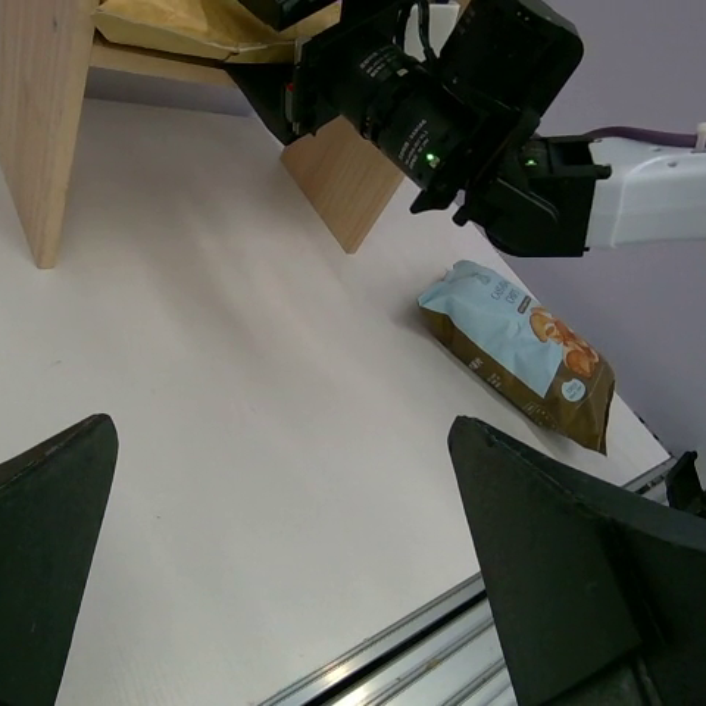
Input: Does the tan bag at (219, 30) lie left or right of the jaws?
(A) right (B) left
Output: B
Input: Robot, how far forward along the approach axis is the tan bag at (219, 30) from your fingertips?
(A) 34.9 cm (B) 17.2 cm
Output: A
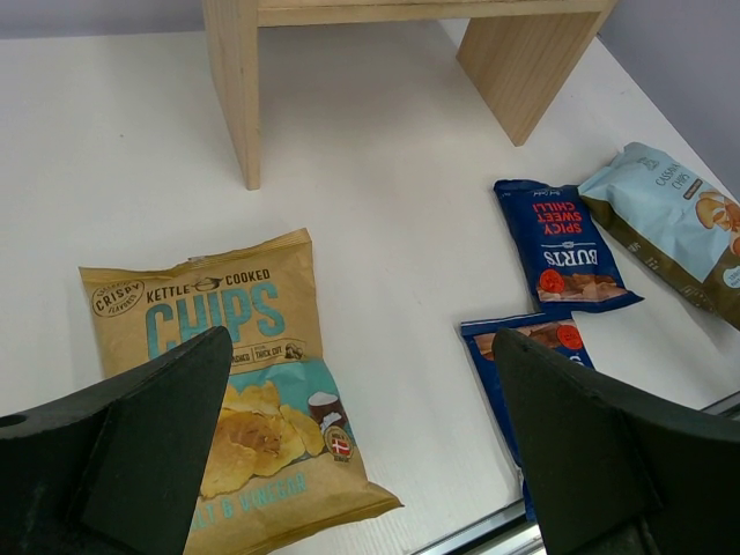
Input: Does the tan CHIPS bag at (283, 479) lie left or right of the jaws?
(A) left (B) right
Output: A
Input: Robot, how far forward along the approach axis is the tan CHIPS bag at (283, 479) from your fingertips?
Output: 1.9 cm
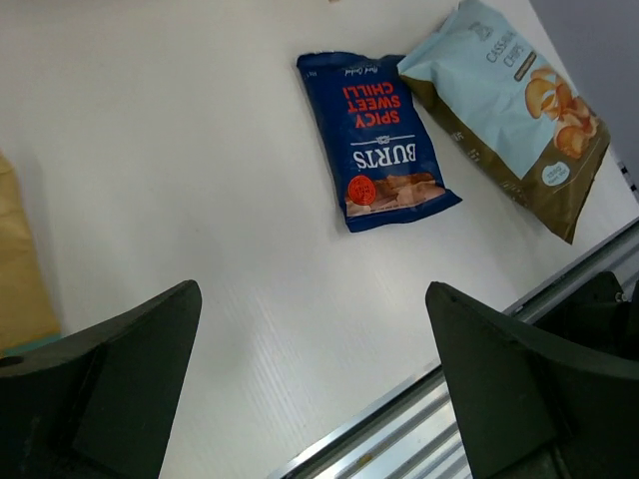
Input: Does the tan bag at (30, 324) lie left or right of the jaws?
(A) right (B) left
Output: B
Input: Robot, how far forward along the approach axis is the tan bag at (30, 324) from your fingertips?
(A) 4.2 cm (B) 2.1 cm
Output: A
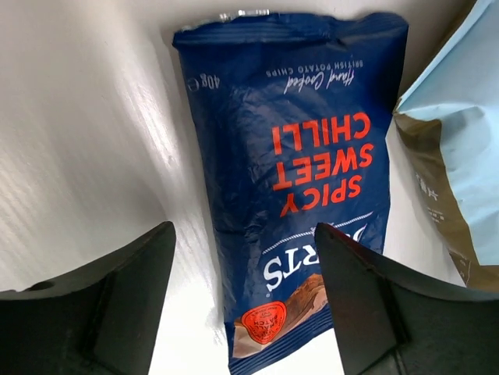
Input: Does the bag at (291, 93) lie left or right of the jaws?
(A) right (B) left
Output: A
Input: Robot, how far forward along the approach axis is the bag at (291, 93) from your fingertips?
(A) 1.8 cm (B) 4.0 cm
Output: B
